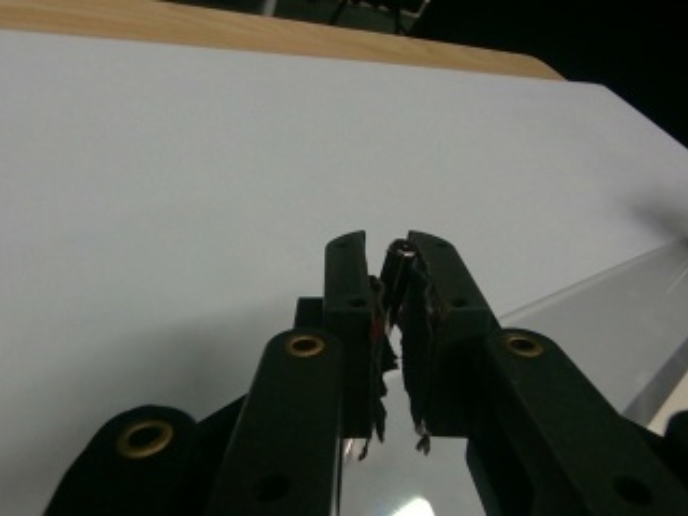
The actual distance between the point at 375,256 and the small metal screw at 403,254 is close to 98 millimeters.
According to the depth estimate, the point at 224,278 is 159 millimeters from the camera.
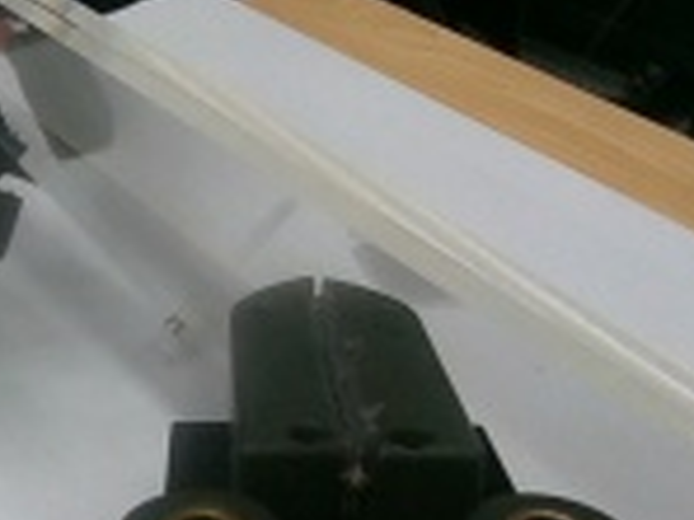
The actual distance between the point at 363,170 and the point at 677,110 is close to 1353 millimeters.
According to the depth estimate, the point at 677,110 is 1728 millimeters from the camera.
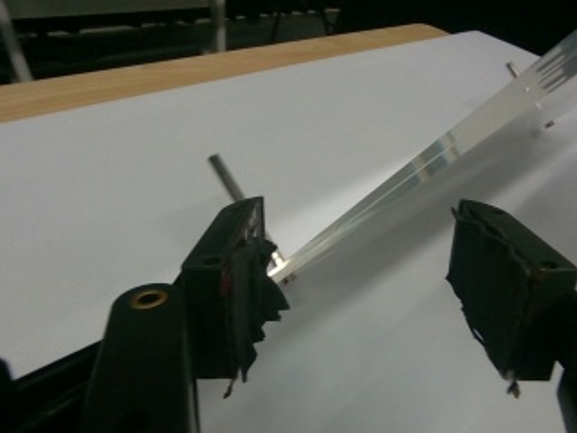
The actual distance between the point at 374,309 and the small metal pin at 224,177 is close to 126 millimeters.
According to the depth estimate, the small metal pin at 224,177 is 254 millimeters from the camera.
